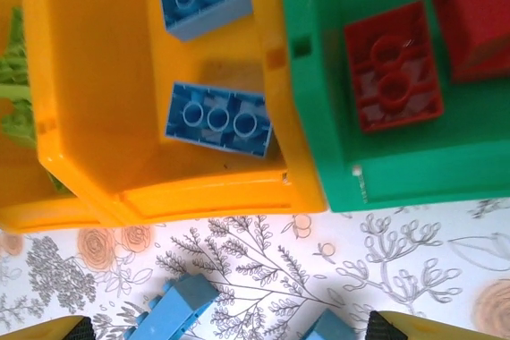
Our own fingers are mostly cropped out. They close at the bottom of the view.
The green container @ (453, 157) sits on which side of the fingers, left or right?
Right, that's it.
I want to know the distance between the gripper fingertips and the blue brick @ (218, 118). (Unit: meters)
Around 0.124 m, I'd say.
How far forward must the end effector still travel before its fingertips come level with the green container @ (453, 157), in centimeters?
About 4.7 cm, forward only.
